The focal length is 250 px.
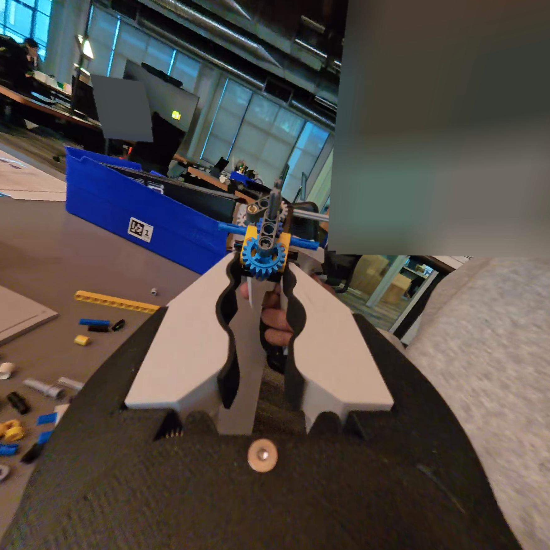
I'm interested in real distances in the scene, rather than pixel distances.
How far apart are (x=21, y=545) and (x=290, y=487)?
4.6cm

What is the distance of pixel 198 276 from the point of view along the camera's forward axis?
0.437m

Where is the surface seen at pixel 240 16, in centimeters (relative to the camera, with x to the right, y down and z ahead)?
(-52.8, -384.1, 387.7)

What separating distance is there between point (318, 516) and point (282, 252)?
3.93 inches

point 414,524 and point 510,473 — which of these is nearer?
point 414,524

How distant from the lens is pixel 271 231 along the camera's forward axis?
12.7 cm

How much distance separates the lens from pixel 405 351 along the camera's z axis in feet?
0.929

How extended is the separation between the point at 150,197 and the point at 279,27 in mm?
4846

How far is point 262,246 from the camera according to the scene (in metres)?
0.124

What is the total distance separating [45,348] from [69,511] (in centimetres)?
21.0

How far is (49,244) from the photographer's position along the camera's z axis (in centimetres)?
31.4

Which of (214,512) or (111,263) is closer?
(214,512)

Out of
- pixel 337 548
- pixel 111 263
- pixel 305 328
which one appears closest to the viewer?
pixel 337 548

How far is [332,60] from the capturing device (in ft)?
12.314

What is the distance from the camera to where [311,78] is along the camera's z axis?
457.0 centimetres

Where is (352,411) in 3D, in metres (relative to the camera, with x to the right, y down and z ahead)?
(0.019, 0.034, 0.062)

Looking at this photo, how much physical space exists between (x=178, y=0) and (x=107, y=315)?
6.181 metres

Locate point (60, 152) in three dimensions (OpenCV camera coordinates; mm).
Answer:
(-3052, -1729, 3516)

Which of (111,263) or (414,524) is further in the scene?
(111,263)

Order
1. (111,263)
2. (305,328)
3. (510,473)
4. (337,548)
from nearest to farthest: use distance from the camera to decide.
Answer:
1. (337,548)
2. (305,328)
3. (510,473)
4. (111,263)

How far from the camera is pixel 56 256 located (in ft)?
0.977

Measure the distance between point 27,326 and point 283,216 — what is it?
22.4 centimetres

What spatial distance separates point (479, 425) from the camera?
18.0 centimetres
